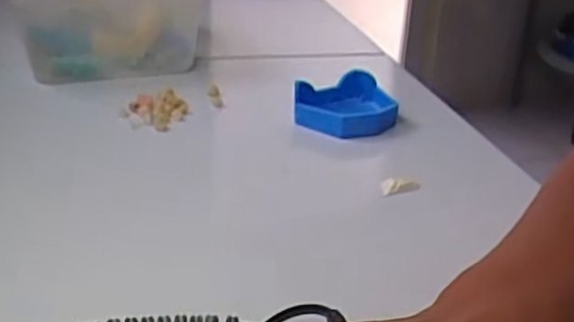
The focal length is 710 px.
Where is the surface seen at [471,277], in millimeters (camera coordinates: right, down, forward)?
(74, 47, 279)

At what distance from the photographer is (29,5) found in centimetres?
56.9

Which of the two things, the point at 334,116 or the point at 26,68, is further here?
the point at 26,68

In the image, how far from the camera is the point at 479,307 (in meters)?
0.246

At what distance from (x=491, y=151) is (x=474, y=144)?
1.7 cm

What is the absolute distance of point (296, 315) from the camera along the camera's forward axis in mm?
324

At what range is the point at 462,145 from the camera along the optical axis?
565 millimetres

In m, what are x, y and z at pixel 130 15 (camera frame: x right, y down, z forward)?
(-0.136, -0.126, 0.631)

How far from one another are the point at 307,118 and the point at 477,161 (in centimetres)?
14.9

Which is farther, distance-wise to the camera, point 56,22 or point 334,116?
point 56,22

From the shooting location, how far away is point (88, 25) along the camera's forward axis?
60.3cm

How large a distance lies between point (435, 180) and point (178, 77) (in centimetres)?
23.8

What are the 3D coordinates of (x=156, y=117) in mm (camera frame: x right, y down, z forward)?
(-96, -32, 531)

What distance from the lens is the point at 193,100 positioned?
0.581m

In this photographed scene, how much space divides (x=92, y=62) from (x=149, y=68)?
0.047 meters

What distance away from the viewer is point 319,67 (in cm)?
69.7

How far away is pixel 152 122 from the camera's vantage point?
53.0 centimetres

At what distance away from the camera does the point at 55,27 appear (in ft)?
1.933

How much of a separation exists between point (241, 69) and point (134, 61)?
96mm

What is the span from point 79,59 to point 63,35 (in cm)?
2.3
